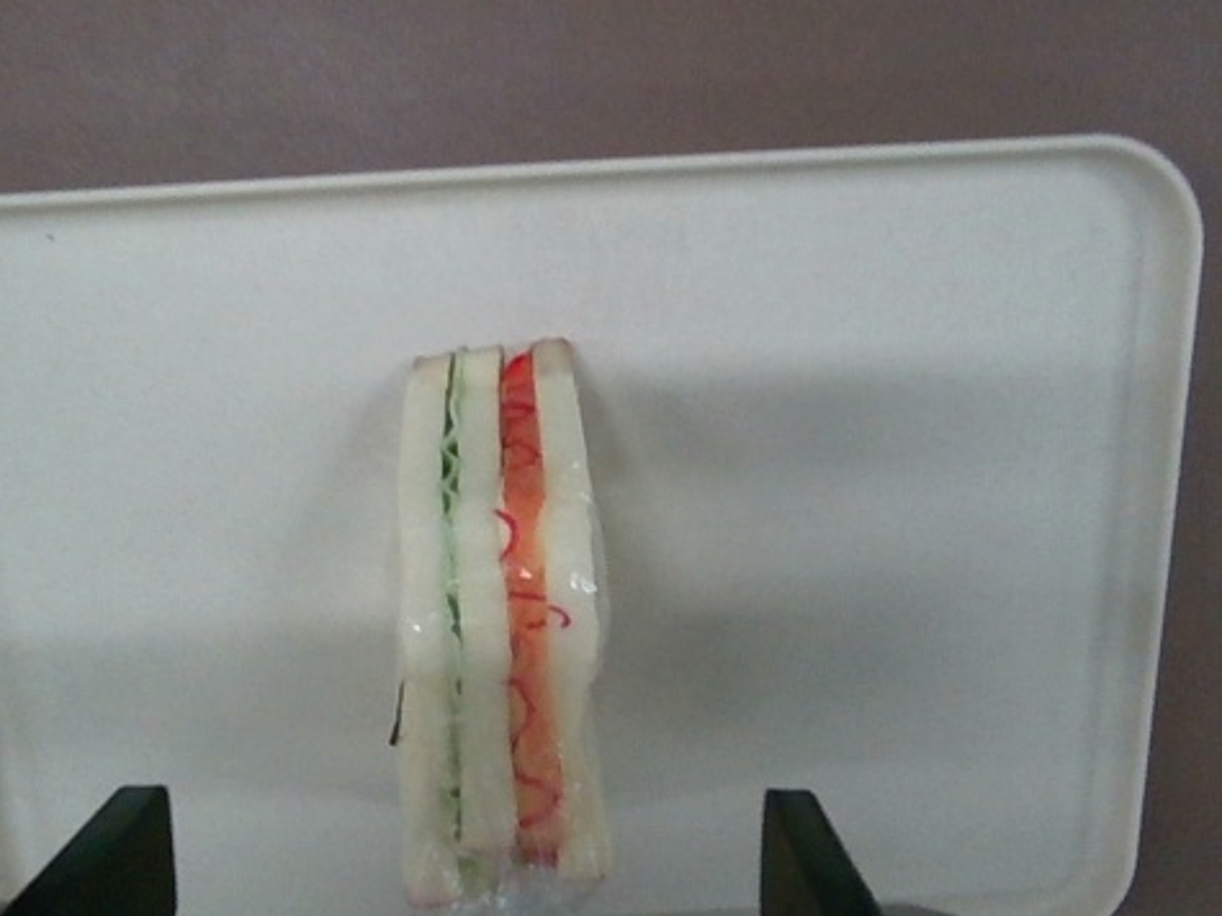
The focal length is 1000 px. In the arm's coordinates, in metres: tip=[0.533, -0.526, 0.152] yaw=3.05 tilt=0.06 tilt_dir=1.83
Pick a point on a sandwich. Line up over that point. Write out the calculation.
Sandwich: at (500, 636)
Where the gripper would land: (489, 632)
Offset right in the image ≈ 0.002 m
Offset up in the image ≈ -0.002 m
Image right, in the arm's axes = (cos(yaw), sin(yaw)) = (cos(3.05), sin(3.05)) = (-0.996, 0.091)
Image up, in the arm's axes = (-sin(yaw), cos(yaw)) = (-0.091, -0.996)
Move = offset right × image right + offset up × image up = 0.002 × (-0.996, 0.091) + (-0.002) × (-0.091, -0.996) = (-0.002, 0.002) m
Target = tip + move = (0.533, -0.526) + (-0.002, 0.002) = (0.531, -0.524) m
Length of the move = √((-0.002)² + 0.002²) = 0.003 m
Lined up before moving (within 0.02 m)? 0.003 < 0.02, so yes
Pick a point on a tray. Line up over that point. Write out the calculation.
Tray: at (878, 521)
Where the gripper would land: (489, 632)
Offset right in the image ≈ 0.118 m
Offset up in the image ≈ 0.005 m
Image right, in the arm's axes = (cos(yaw), sin(yaw)) = (cos(3.05), sin(3.05)) = (-0.996, 0.091)
Image up, in the arm's axes = (-sin(yaw), cos(yaw)) = (-0.091, -0.996)
Move = offset right × image right + offset up × image up = 0.118 × (-0.996, 0.091) + 0.005 × (-0.091, -0.996) = (-0.118, 0.006) m
Target = tip + move = (0.533, -0.526) + (-0.118, 0.006) = (0.415, -0.520) m
Length of the move = √((-0.118)² + 0.006²) = 0.118 m
Lined up before moving (within 0.02 m)? 0.118 ≥ 0.02, so no
